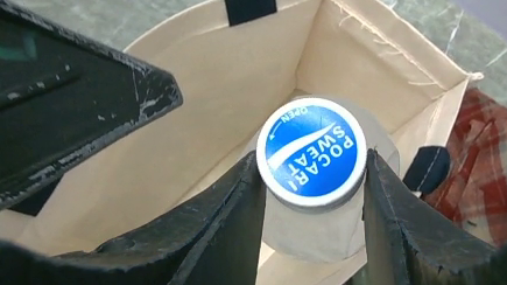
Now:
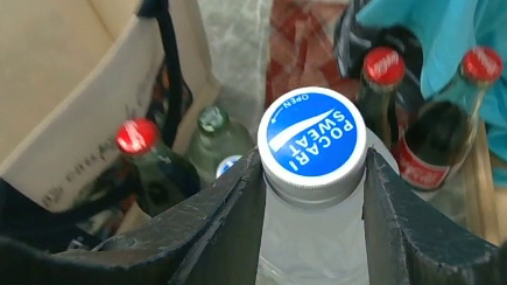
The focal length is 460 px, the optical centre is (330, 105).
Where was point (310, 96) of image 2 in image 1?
moved
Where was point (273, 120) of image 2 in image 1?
moved
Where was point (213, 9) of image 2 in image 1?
hidden
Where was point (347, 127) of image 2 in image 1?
moved
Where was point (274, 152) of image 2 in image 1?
moved
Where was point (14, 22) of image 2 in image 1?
[242, 68]
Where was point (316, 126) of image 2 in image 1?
moved
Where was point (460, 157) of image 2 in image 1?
out of view
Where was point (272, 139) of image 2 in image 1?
moved
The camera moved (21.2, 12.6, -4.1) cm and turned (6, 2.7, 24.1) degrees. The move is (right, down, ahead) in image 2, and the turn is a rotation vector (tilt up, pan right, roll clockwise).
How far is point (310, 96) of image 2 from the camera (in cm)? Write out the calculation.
Same point in image 1: it moved, so can't triangulate
Depth by eye ≈ 13.8 cm
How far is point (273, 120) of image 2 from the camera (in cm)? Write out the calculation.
Same point in image 1: it moved, so can't triangulate
Depth by eye ≈ 13.4 cm
